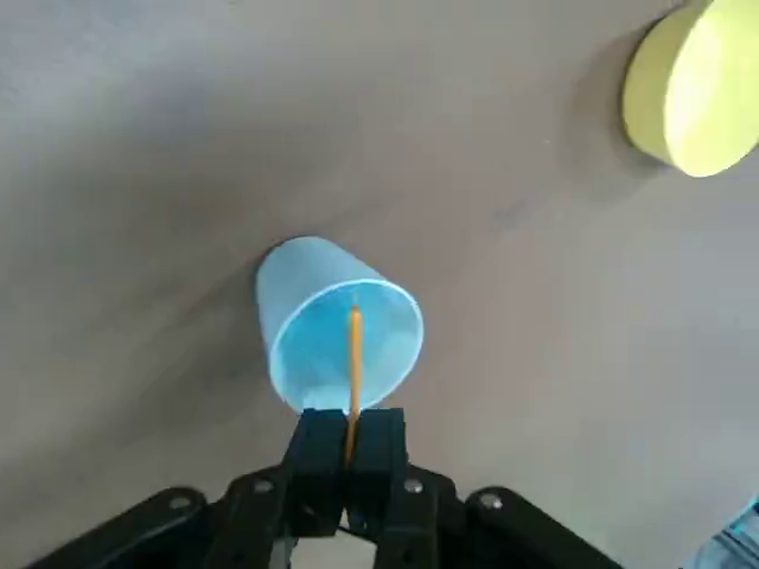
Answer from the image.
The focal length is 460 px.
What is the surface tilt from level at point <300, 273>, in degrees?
83
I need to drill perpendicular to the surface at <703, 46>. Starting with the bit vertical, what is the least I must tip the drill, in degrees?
15
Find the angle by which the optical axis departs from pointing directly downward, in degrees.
32
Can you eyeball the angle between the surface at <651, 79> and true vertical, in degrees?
16
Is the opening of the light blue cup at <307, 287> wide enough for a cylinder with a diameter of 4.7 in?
no
